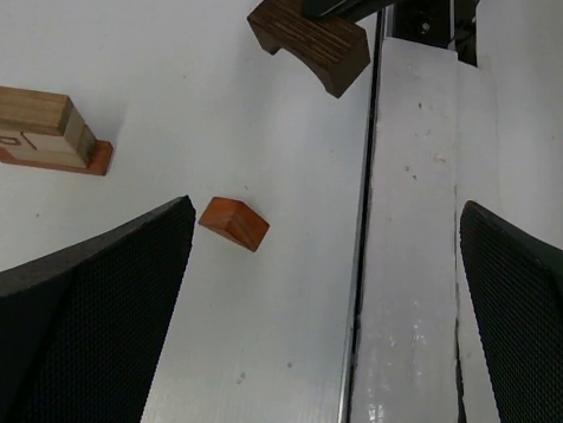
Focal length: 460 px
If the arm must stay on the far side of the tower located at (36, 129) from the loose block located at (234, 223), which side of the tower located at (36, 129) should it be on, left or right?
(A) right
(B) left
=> (B) left
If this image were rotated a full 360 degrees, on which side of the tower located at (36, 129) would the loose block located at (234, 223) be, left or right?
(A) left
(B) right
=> (B) right
